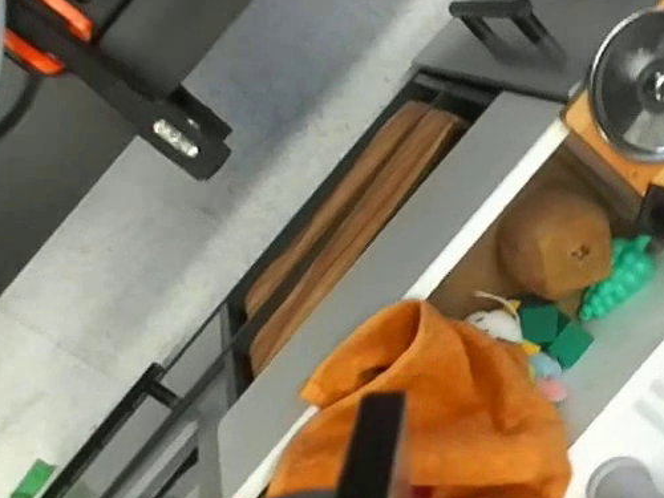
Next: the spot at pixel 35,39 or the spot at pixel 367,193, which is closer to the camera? spot at pixel 35,39
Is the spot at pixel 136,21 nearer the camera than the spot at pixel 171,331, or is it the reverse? spot at pixel 136,21
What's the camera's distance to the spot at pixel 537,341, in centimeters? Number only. 68.4
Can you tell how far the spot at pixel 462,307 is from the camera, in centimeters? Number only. 69.2
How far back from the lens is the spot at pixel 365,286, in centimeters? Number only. 71.1
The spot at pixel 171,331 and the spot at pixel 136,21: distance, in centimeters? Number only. 82.1
